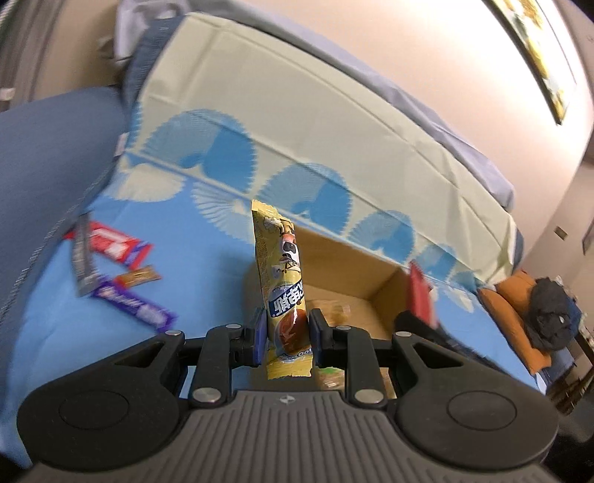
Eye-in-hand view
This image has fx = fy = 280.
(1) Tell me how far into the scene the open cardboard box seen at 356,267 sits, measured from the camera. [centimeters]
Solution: 49.6
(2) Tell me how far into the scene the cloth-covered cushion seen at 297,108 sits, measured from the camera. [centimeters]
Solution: 60.3
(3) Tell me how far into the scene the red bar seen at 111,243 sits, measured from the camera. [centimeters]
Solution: 34.8
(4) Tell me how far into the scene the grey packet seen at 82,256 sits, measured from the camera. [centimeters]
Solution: 29.6
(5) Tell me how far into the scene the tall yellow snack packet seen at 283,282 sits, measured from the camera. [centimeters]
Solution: 15.5
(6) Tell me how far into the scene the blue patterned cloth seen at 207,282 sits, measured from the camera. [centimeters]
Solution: 42.0
